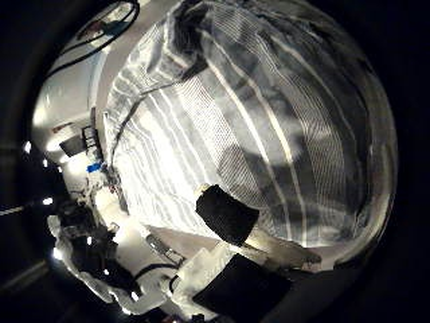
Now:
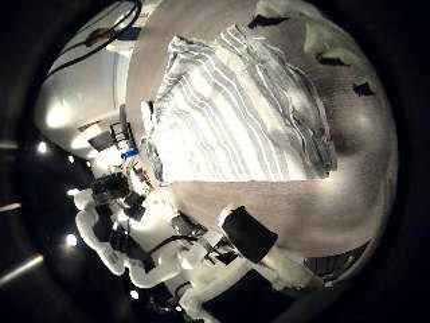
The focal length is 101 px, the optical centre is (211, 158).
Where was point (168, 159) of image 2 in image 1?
[130, 190]
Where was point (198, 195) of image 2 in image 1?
[172, 233]
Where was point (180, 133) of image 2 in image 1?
[140, 166]
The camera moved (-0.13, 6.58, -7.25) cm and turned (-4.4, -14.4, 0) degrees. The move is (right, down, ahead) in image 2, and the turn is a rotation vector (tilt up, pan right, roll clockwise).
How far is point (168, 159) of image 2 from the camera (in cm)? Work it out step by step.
Match in image 1: (130, 190)
Lens distortion: too large to triangulate
Estimated depth ≈ 33.7 cm
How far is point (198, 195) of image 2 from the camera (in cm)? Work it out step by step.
Match in image 1: (172, 233)
Lens distortion: too large to triangulate
Estimated depth ≈ 35.5 cm
